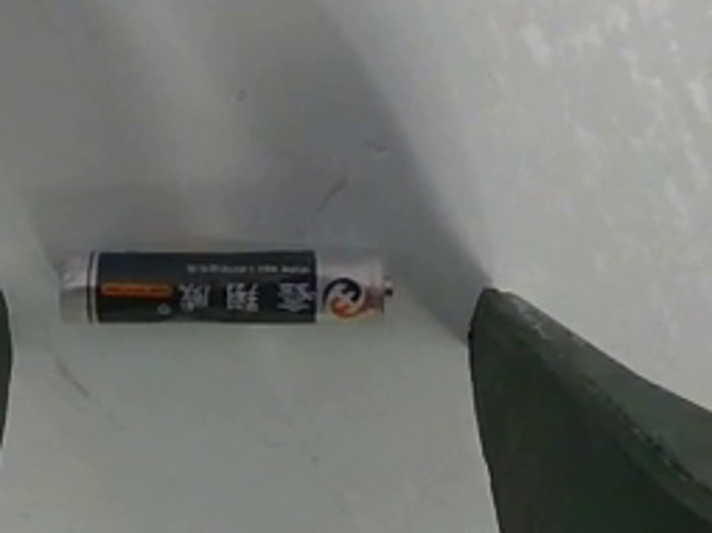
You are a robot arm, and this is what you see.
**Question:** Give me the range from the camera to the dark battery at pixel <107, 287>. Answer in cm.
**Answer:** 14.4 cm.

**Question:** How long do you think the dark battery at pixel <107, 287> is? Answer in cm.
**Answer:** 4.4 cm.

